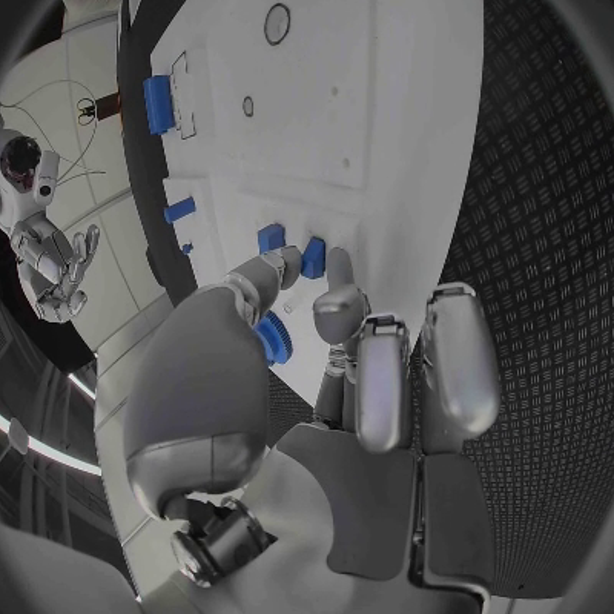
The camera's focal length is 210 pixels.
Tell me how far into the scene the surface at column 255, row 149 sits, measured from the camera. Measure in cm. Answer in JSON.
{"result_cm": 13.4}
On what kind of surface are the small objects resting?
A white tabletop
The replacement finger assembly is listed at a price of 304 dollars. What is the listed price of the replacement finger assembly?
The replacement finger assembly is listed at 304 dollars.
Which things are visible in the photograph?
The photograph shows a robotic hand in the foreground, several blue objects on a table, another robotic hand at the left, and a dark textured floor.
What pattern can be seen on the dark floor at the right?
The dark floor bears a repeating pattern of small groups of short raised lines.
